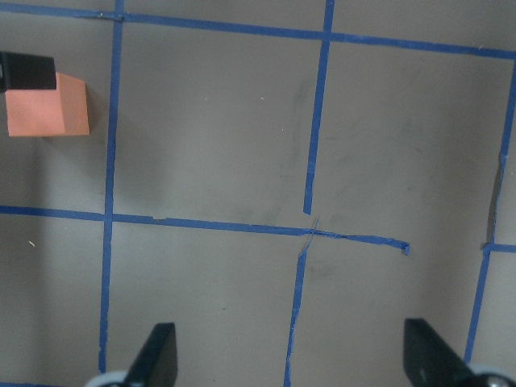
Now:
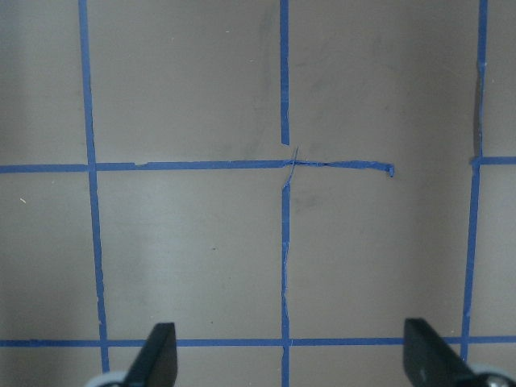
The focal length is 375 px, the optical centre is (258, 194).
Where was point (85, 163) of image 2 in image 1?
[102, 212]
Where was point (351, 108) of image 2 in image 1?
[374, 185]
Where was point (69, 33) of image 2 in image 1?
[99, 80]
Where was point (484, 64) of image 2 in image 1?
[505, 157]
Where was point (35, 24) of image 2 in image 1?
[64, 67]
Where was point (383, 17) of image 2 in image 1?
[415, 101]
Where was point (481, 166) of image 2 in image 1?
[491, 252]
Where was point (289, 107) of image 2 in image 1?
[315, 178]
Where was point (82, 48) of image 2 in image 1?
[111, 97]
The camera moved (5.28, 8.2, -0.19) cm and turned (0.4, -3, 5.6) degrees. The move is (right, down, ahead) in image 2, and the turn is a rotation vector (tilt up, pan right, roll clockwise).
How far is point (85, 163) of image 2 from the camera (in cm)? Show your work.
Same point in image 1: (102, 212)
Lens distortion: small
Corrected for the turn = (102, 212) rotated by (-0.4, 3, -5.6) degrees = (127, 228)
Disparity in y = 228 - 163 = 65 px
Pixels from centre = 228 - 194 = 34 px
Depth = (focal length * move down - pixels from centre * move ahead) / disparity = (375 * 8.2 - 34 * (-0.19)) / 65 = (3075 - (-6.46)) / 65 = 3081.46 / 65 = 47.4 cm
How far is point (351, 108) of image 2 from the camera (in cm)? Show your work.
Same point in image 1: (374, 185)
Lens distortion: small
Corrected for the turn = (374, 185) rotated by (-0.4, 3, -5.6) degrees = (394, 175)
Disparity in y = 175 - 108 = 67 px
Pixels from centre = 175 - 194 = -19 px
Depth = (focal length * move down - pixels from centre * move ahead) / disparity = (375 * 8.2 - (-19) * (-0.19)) / 67 = (3075 - 3.61) / 67 = 3071.39 / 67 = 45.8 cm
